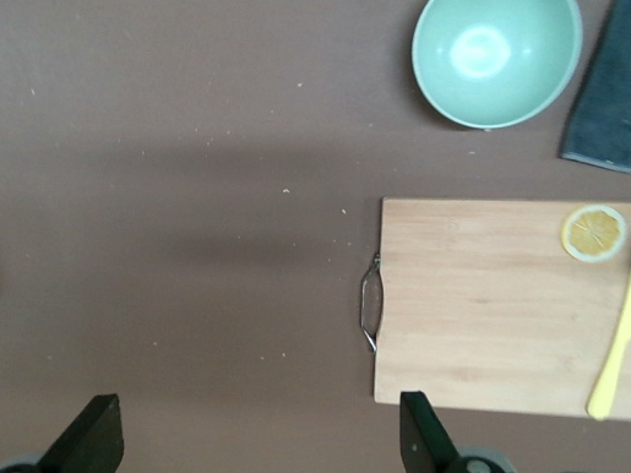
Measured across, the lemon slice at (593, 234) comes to 60 mm.
